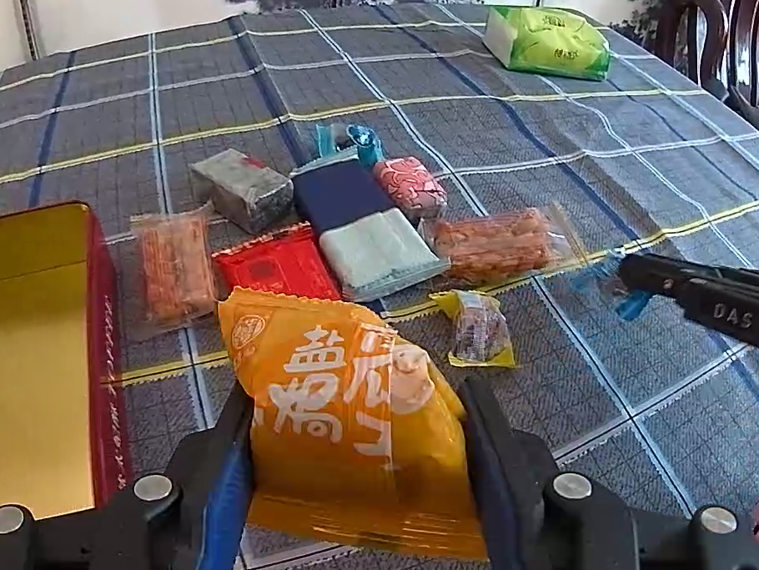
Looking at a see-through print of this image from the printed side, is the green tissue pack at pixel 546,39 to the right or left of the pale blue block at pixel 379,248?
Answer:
Right
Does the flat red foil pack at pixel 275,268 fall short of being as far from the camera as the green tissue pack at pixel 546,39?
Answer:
Yes
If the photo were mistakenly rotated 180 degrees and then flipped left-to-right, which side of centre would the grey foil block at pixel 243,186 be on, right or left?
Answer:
Left
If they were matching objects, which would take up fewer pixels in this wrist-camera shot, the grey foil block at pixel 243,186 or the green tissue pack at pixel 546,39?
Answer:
The green tissue pack
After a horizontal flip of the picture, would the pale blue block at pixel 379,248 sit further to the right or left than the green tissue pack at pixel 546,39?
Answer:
Right
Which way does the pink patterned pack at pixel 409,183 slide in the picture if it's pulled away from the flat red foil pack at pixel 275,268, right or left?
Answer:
Right
